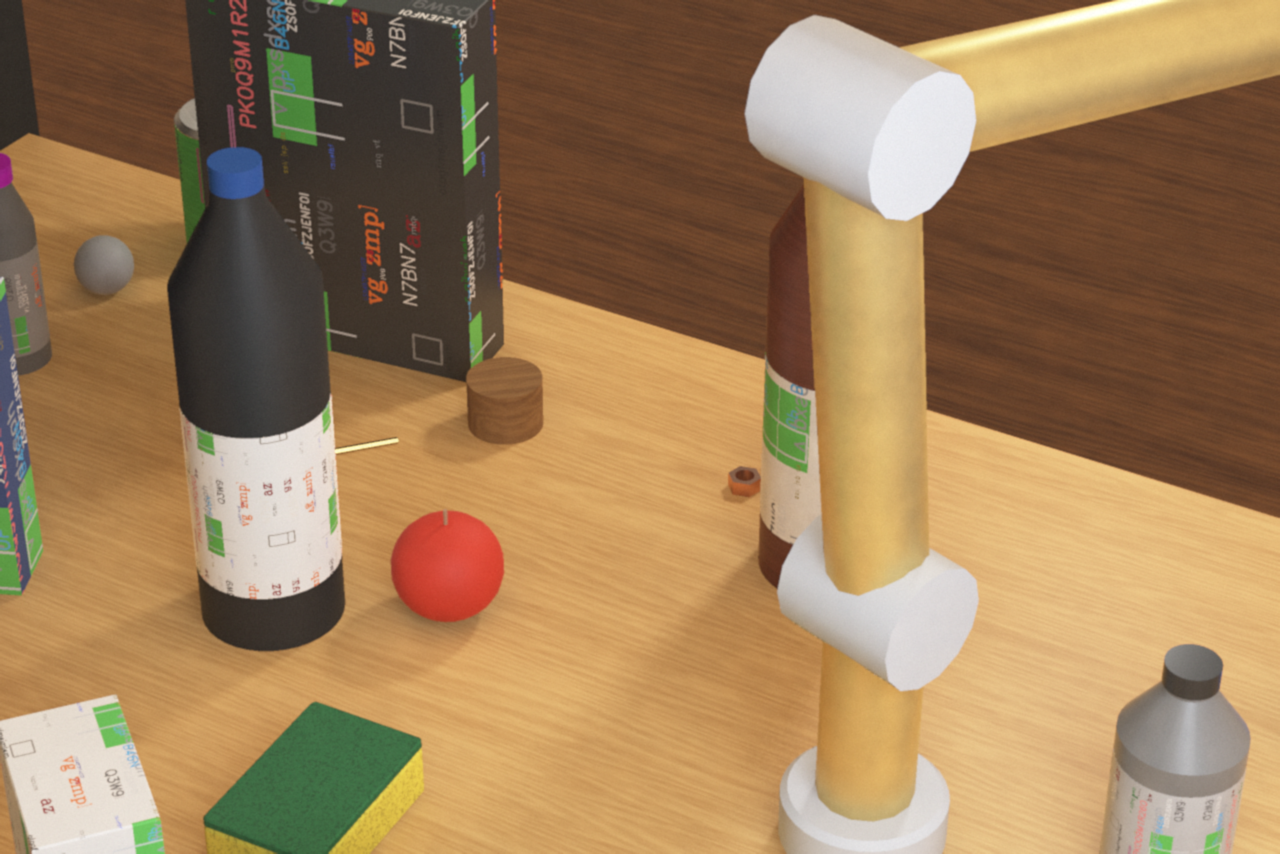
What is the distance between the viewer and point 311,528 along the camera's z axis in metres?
1.63

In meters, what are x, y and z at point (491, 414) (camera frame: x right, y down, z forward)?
(-0.098, -0.008, 1.832)

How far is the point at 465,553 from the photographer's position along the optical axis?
1650mm

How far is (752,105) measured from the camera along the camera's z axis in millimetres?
1252

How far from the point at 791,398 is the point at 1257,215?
2.43 metres

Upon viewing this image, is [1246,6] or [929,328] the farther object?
[929,328]

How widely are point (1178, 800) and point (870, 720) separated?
163mm

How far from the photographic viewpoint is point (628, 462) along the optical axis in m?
1.83

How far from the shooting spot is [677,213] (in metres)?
3.91

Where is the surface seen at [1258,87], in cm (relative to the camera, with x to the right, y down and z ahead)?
(94.9, -52.1, 424.0)

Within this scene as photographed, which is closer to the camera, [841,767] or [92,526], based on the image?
[841,767]

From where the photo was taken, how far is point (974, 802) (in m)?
1.55

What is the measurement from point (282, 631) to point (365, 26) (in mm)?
402

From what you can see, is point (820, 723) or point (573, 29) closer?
point (820, 723)

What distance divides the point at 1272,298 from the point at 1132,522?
203.8cm

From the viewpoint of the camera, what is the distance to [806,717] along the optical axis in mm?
1613

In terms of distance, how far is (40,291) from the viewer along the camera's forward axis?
1.90 meters

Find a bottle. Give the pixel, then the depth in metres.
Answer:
(256,418), 1.567 metres
